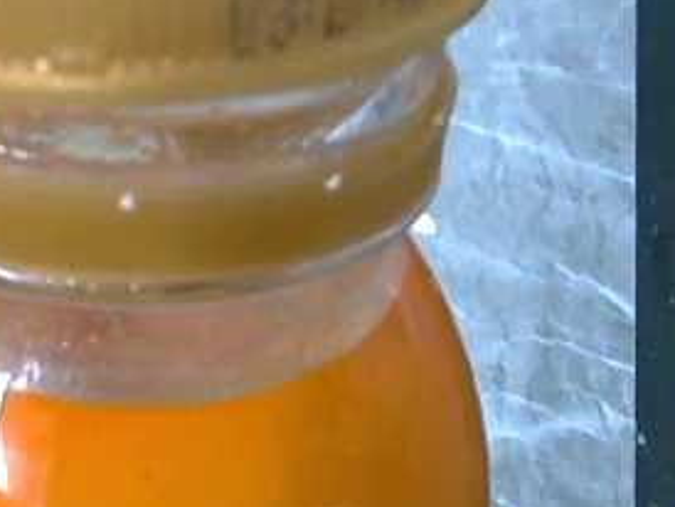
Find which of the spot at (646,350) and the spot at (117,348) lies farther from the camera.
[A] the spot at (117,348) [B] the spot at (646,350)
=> B
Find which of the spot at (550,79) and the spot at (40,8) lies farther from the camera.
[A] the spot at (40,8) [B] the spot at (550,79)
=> B
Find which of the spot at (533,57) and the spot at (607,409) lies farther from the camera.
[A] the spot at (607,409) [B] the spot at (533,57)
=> B
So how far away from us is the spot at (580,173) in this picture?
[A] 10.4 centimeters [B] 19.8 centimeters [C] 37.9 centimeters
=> C
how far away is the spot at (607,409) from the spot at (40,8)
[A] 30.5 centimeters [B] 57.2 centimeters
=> A
